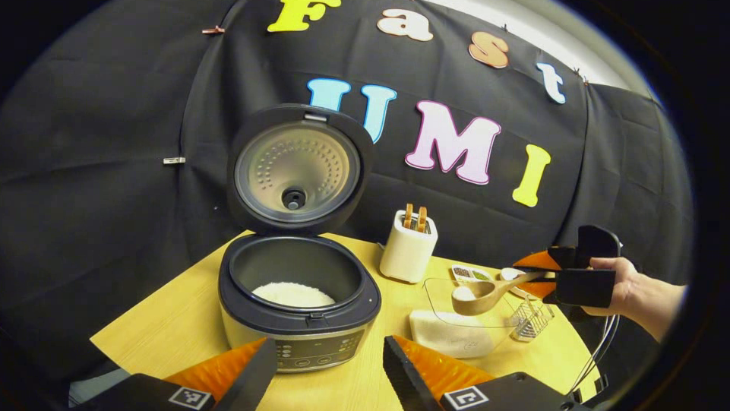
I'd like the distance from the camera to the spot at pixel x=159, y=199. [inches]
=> It's 26.5 inches away.
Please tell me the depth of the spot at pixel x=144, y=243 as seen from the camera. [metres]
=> Around 0.609 metres.
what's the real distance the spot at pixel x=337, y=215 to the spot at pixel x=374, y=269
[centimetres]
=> Estimated: 31.5 centimetres.
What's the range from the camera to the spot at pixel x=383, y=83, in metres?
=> 0.820 metres, roughly.
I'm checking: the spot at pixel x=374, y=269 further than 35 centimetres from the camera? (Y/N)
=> Y
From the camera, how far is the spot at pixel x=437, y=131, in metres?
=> Somewhere near 0.853 metres.
